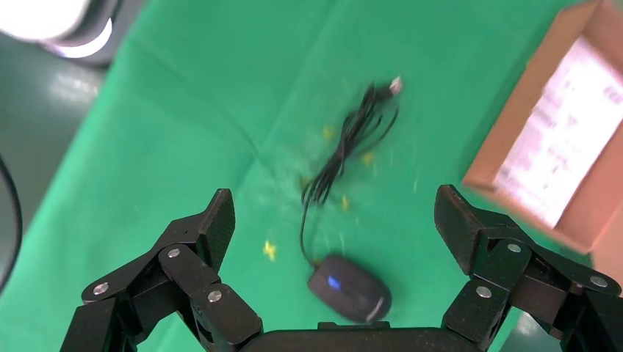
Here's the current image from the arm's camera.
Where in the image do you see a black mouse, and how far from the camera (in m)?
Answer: (349, 287), 0.358 m
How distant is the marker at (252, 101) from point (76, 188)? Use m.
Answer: There isn't a marker in this view.
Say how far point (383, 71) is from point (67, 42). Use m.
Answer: Approximately 0.293 m.
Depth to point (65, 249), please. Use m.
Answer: It's roughly 0.300 m from the lens.
